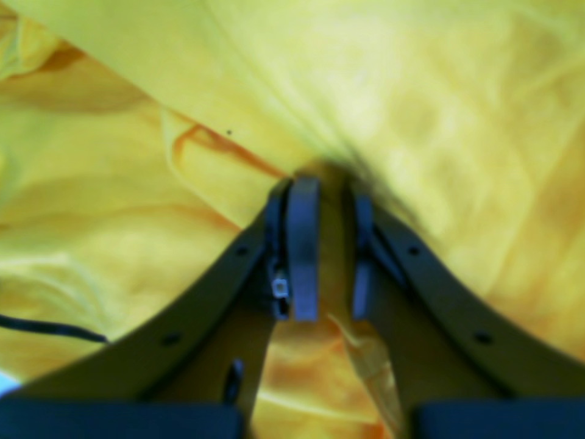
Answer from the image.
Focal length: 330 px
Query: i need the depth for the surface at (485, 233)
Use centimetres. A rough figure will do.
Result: 10 centimetres.
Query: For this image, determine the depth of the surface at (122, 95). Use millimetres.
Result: 126 millimetres.
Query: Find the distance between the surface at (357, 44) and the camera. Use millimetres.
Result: 107 millimetres.
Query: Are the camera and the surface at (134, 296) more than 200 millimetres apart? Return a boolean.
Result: False
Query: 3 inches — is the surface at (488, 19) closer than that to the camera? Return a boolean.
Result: False
